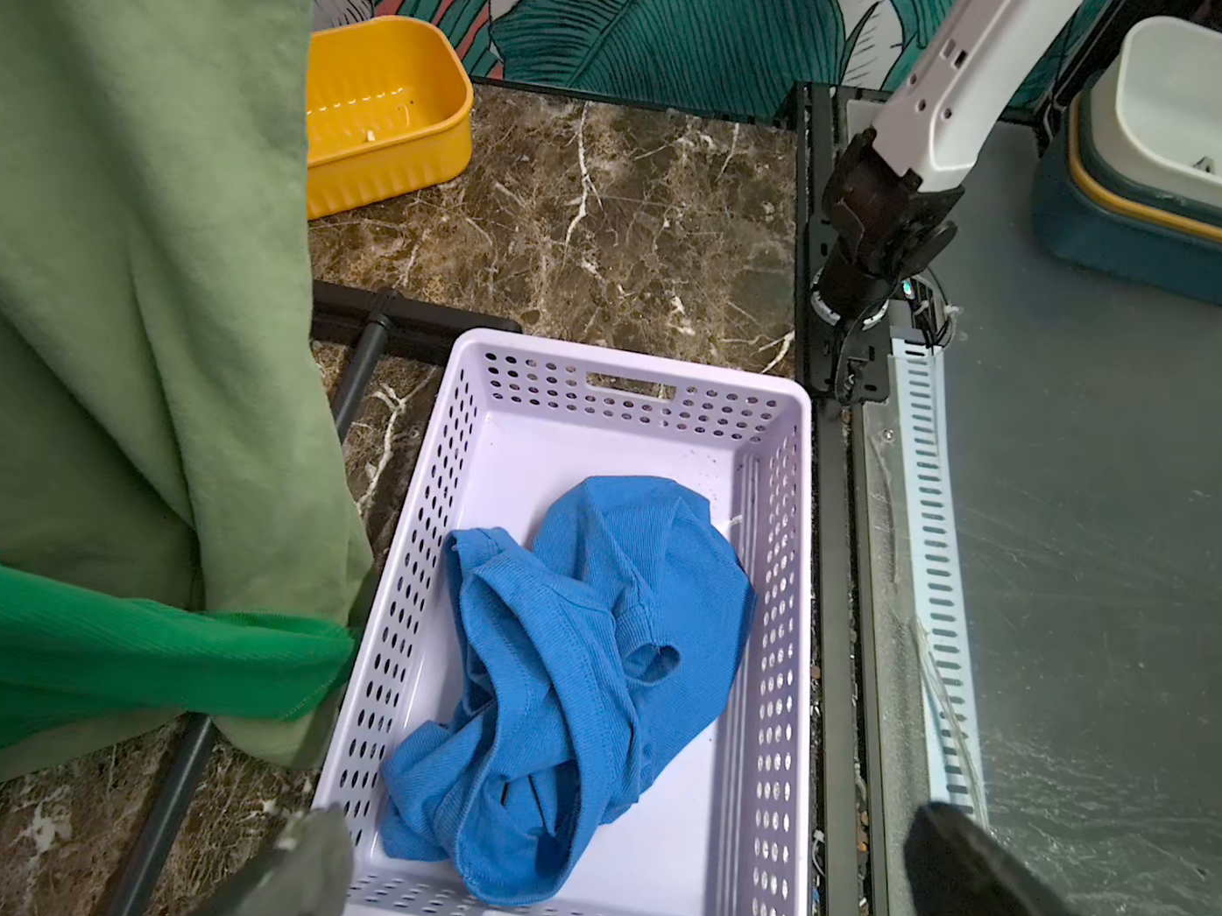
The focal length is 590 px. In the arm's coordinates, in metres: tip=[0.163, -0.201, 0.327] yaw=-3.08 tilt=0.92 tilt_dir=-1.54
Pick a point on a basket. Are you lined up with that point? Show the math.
Basket: pixel (680, 903)
Where the gripper would land if lowered straight down: (608, 811)
Offset right in the image ≈ 0.045 m
Offset up in the image ≈ -0.048 m
Image right, in the arm's axes = (cos(yaw), sin(yaw)) = (cos(-3.08), sin(-3.08)) = (-0.998, -0.062)
Image up, in the arm's axes = (-sin(yaw), cos(yaw)) = (0.062, -0.998)
Move = offset right · image right + offset up · image up = 0.045 · (-0.998, -0.062) + (-0.048) · (0.062, -0.998) = (-0.048, 0.045) m
Target = tip + move = (0.163, -0.201) + (-0.048, 0.045) = (0.115, -0.156) m
Distance to move = √((-0.048)² + 0.045²) = 0.066 m
Lined up (within 0.02 m)? 0.066 ≥ 0.02, so no
